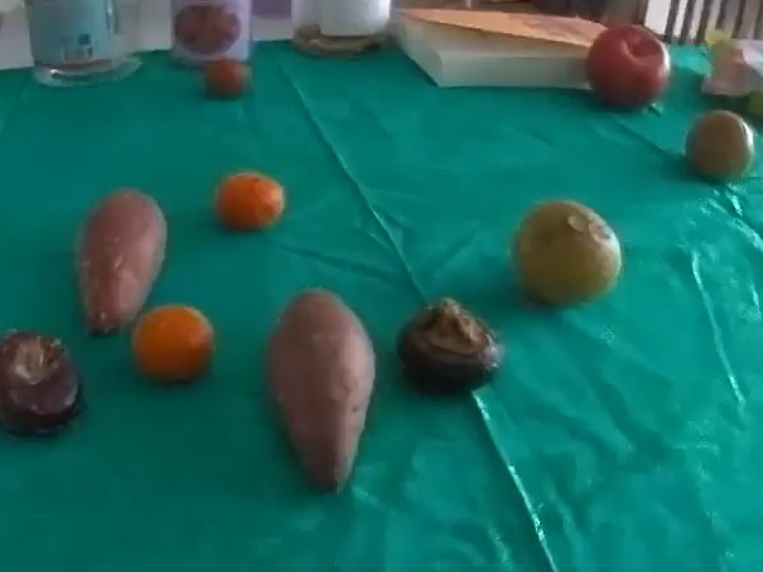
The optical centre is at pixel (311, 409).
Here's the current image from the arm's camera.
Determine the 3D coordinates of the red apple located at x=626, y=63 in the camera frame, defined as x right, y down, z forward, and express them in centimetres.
(23.7, -25.0, 51.7)

